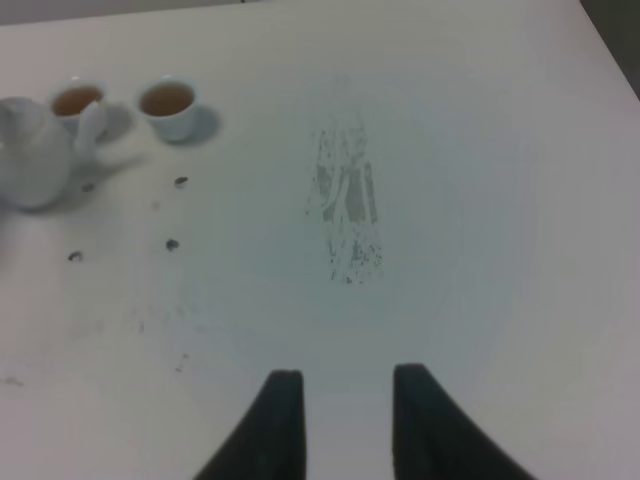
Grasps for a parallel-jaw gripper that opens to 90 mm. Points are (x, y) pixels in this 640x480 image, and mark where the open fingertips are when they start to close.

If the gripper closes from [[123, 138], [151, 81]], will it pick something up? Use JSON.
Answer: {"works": false, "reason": "slips"}

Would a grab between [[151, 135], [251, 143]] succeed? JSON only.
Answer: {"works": false, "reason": "finger_hits_object"}

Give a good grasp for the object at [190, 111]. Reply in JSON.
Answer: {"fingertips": [[130, 134], [217, 112]]}

